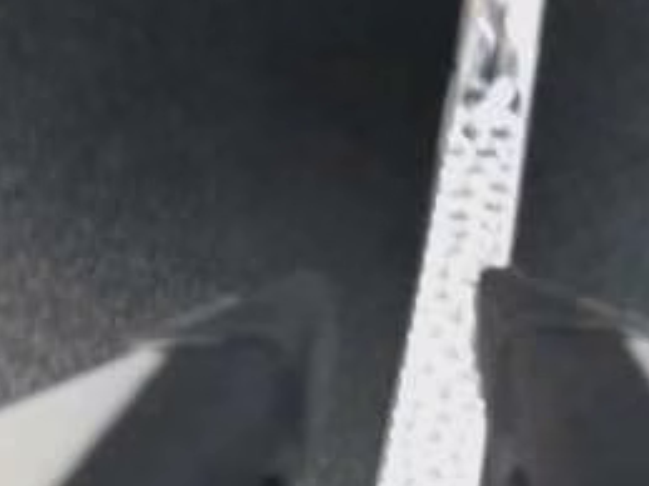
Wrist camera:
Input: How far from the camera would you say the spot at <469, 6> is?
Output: Approximately 18.0 centimeters.
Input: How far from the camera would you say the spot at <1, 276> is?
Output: Approximately 19.9 centimeters.
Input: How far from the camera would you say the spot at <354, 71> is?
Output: Approximately 18.8 centimeters.
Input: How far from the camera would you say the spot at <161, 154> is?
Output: Approximately 19.3 centimeters.
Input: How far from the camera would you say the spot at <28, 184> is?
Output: Approximately 19.5 centimeters.
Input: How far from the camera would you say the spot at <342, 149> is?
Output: Approximately 19.1 centimeters.
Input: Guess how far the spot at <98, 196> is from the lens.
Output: Approximately 19.5 centimeters.
